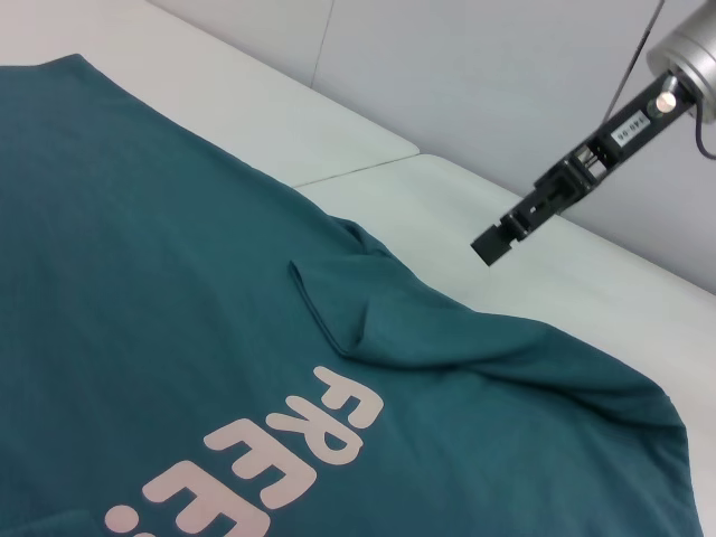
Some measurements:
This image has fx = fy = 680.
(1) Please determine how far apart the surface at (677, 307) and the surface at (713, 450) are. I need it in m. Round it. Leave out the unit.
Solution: 0.23
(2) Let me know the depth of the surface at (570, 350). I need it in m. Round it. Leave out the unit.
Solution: 0.47
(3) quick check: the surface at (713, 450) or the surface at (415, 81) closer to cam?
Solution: surface at (713, 450)
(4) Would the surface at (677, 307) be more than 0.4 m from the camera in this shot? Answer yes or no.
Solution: yes
